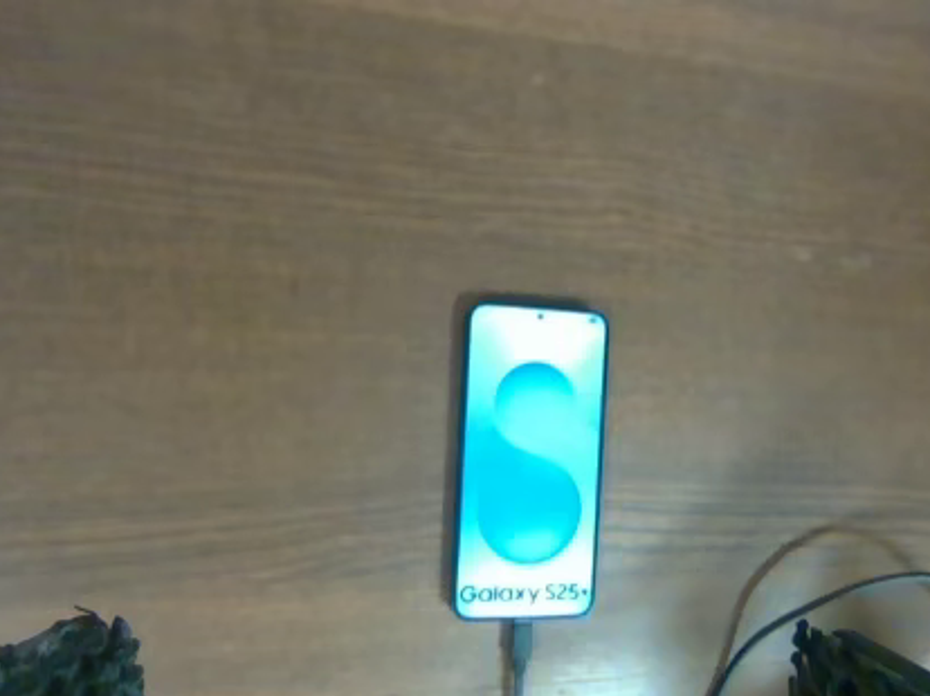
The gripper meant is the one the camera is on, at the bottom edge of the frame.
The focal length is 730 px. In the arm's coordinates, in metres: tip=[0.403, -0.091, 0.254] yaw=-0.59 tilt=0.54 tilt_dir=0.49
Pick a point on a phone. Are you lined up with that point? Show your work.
Phone: pixel (535, 367)
Where the gripper would land: (327, 483)
Offset right in the image ≈ 0.102 m
Offset up in the image ≈ 0.058 m
Image right, in the arm's axes = (cos(yaw), sin(yaw)) = (cos(-0.59), sin(-0.59)) = (0.831, -0.556)
Image up, in the arm's axes = (-sin(yaw), cos(yaw)) = (0.556, 0.831)
Move = offset right × image right + offset up × image up = 0.102 × (0.831, -0.556) + 0.058 × (0.556, 0.831) = (0.117, -0.009) m
Goal = tip + move = (0.403, -0.091) + (0.117, -0.009) = (0.520, -0.100) m
Length of the move = √(0.117² + (-0.009)²) = 0.117 m
Lined up (within 0.02 m)? 0.117 ≥ 0.02, so no
